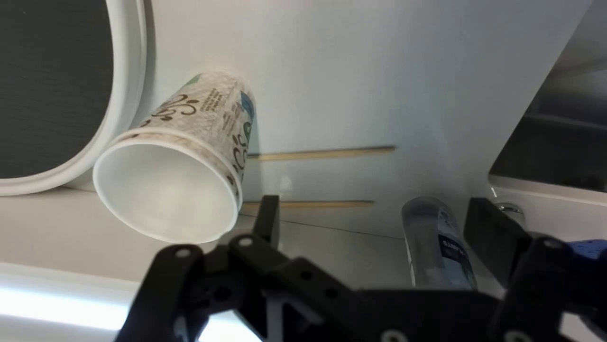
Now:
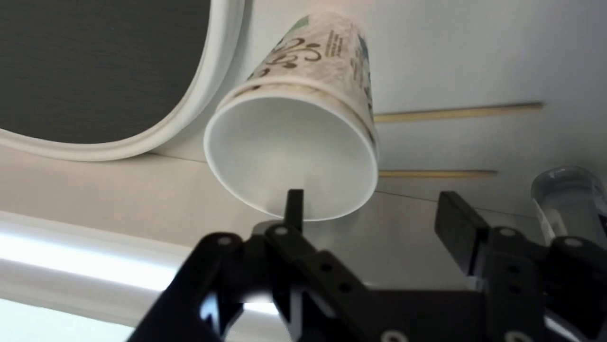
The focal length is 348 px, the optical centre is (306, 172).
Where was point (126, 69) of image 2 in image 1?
[38, 111]
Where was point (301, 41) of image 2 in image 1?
[185, 97]
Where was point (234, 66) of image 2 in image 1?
[143, 111]
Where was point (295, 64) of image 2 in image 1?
[171, 117]
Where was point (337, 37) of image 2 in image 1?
[217, 94]
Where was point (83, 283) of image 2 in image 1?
out of view
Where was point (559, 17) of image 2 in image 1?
[391, 84]
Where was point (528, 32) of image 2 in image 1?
[373, 93]
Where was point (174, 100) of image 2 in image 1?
[85, 140]
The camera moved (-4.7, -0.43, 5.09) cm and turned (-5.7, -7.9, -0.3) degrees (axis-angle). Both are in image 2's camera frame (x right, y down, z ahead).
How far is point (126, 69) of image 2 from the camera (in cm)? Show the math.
Same point in image 1: (38, 111)
Lens distortion: small
Without the rotation = (38, 111) rotated by (5.7, 7.9, 0.3) degrees = (103, 80)
Parallax in x = 103 − 126 = -23 px
Pixels from centre = 103 − 306 = -203 px
Depth = (focal length × move right − pixels from centre × move ahead) ÷ parallax = (348 × (-4.7) − (-203) × 5.09) ÷ (-23) = (-1635.6 − (-1033.27)) ÷ (-23) = -602.33 ÷ (-23) = 26.2 cm
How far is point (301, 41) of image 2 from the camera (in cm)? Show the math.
Same point in image 1: (185, 97)
Lens distortion: small
Without the rotation = (185, 97) rotated by (5.7, 7.9, 0.3) degrees = (235, 63)
Parallax in x = 235 − 301 = -66 px
Pixels from centre = 235 − 306 = -71 px
Depth = (focal length × move right − pixels from centre × move ahead) ÷ parallax = (348 × (-4.7) − (-71) × 5.09) ÷ (-66) = (-1635.6 − (-361.39)) ÷ (-66) = -1274.21 ÷ (-66) = 19.3 cm
